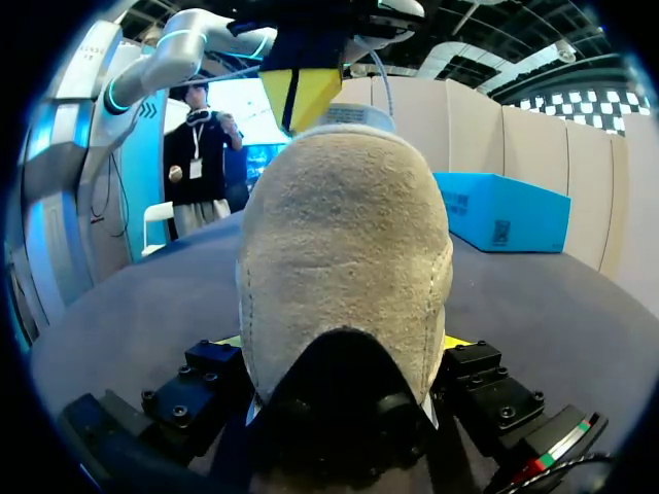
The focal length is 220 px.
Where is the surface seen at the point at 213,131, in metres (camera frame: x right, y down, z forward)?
(-0.809, -0.756, 1.006)

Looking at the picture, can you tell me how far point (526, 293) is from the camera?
0.634ft

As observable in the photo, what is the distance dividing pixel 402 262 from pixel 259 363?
5.6 cm

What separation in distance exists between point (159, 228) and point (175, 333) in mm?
2424

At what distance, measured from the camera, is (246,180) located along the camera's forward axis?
6.598 feet

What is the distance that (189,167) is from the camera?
0.99m

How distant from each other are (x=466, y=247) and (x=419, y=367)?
1.202 ft

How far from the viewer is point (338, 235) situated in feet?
0.20

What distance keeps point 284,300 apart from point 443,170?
1892mm

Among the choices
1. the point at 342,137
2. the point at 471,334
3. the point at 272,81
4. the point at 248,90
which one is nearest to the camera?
the point at 342,137

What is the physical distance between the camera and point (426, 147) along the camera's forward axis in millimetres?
1580

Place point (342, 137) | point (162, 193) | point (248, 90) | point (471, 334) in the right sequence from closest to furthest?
point (342, 137)
point (471, 334)
point (248, 90)
point (162, 193)

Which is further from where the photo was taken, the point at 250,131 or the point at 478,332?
the point at 250,131

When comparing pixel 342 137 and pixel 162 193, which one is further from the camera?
pixel 162 193

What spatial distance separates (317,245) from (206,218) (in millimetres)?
1396

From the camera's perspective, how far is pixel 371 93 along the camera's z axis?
1.56 meters

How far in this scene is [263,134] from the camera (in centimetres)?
154.2

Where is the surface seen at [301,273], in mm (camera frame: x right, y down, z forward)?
(-12, 6, 60)

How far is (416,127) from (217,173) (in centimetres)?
157.7

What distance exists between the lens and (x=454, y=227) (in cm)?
44.1

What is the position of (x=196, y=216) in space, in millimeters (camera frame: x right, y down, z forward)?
(-905, -224, 1088)

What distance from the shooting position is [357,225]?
6.1 centimetres
